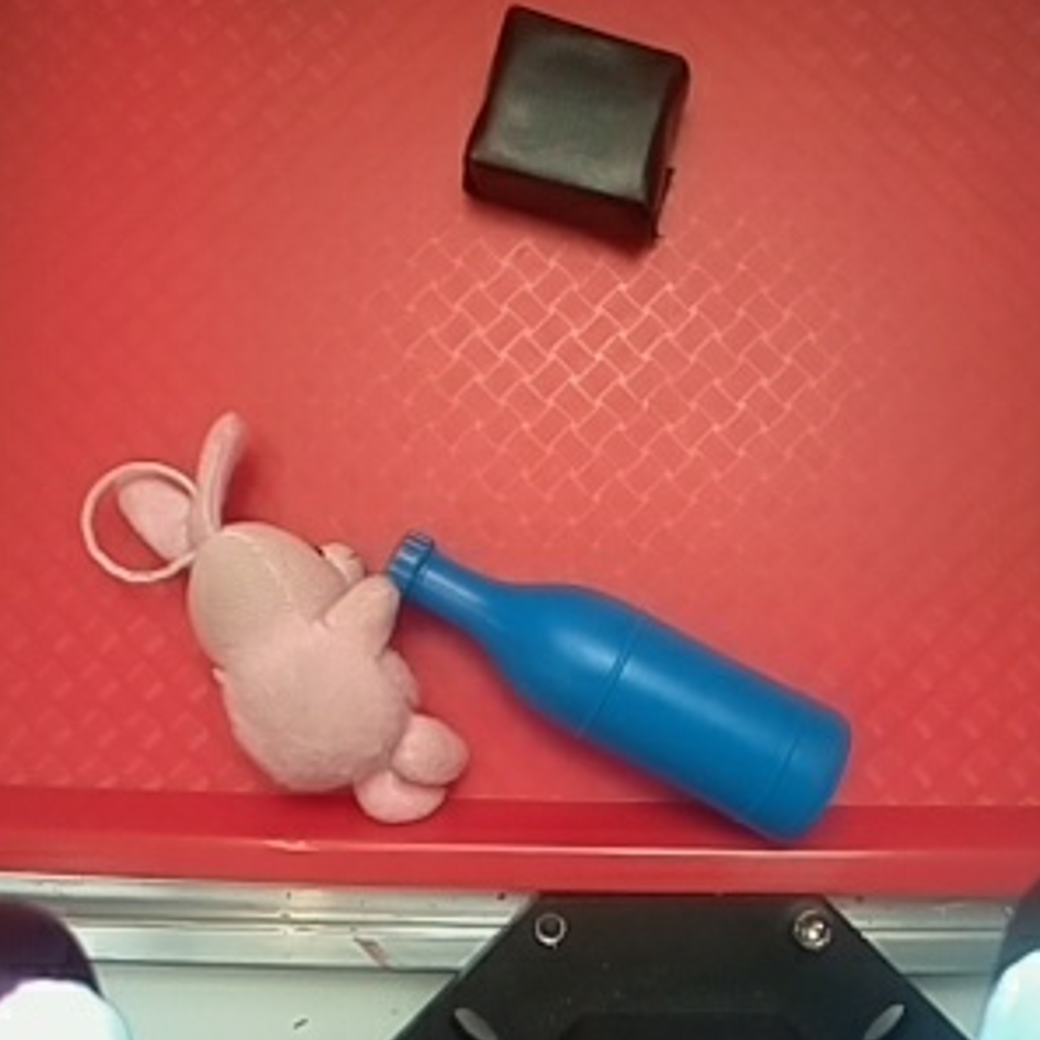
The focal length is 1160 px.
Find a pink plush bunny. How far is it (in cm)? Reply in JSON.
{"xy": [295, 642], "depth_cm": 27.0}
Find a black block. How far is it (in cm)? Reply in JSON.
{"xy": [579, 124], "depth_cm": 28.2}
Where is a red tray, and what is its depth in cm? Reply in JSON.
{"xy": [1031, 330], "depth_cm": 29.1}
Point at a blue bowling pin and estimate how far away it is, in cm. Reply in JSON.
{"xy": [621, 695], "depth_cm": 26.6}
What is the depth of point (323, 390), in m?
0.296
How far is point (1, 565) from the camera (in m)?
0.295
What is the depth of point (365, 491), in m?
0.294
